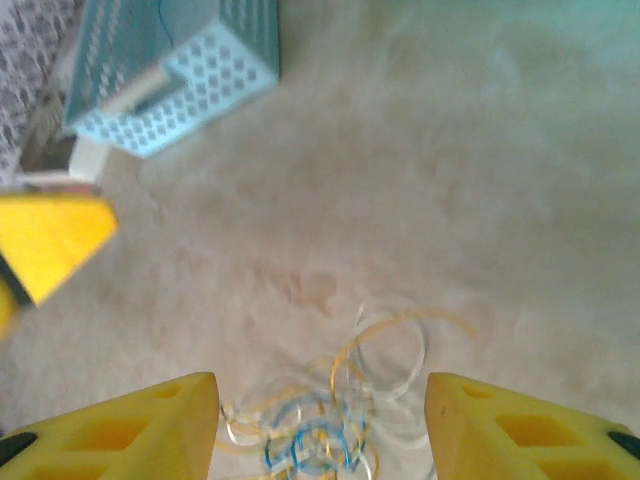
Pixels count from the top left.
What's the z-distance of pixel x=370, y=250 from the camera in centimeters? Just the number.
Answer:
24.9
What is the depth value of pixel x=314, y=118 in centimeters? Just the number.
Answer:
30.8
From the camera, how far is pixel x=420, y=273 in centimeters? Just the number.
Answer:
22.7
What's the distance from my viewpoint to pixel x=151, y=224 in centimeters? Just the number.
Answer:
39.1
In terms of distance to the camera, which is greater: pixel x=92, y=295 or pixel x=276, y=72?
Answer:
pixel x=92, y=295
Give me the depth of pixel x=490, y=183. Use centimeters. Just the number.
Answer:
21.9
